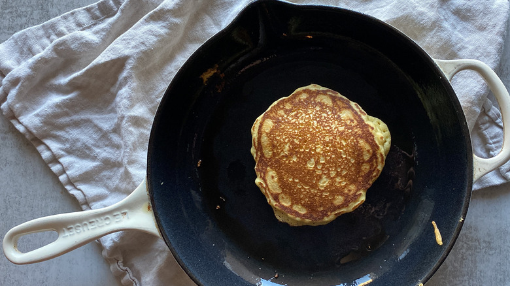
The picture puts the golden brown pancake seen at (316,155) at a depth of 55.5cm.
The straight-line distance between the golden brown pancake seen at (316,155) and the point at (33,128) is 25.8cm.
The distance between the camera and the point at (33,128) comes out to 59.4cm.
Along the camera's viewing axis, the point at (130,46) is 58.0cm out.
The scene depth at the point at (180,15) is 58.2cm.
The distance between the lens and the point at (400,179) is 57.3cm.
